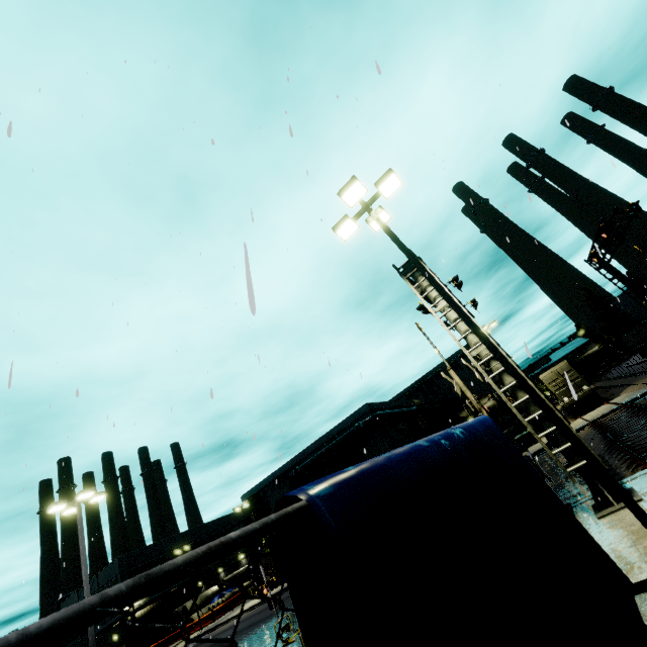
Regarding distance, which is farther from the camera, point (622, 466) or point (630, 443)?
point (630, 443)

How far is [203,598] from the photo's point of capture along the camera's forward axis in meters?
49.7

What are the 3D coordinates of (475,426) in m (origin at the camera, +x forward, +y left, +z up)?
(3.26, -1.53, -1.03)

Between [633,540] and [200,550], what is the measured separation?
9025 millimetres

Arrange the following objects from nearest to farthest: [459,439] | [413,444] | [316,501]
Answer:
1. [316,501]
2. [413,444]
3. [459,439]

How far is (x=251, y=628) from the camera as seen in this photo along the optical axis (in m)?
23.2

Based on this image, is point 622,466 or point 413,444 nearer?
point 413,444

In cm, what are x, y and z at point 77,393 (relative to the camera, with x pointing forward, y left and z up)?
(332, 253, -72)

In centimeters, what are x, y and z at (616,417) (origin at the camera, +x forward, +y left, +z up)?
(1908, -1726, -551)

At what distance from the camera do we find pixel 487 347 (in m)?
7.41

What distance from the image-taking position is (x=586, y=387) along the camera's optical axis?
26500mm

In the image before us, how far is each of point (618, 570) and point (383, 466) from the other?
3.70m

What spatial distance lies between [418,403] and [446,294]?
1663 inches

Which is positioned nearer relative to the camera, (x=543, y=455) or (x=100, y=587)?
(x=543, y=455)

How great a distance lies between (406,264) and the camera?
39.2ft

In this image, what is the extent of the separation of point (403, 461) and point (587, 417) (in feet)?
99.1

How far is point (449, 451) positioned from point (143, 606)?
74.1 m

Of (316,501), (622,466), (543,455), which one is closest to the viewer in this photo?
(316,501)

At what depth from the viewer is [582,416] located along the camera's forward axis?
86.8 ft

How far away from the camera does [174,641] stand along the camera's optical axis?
4566 cm

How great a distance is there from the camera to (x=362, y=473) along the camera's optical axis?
1.29 meters

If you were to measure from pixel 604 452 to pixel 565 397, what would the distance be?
1593cm

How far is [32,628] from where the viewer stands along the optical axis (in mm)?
490
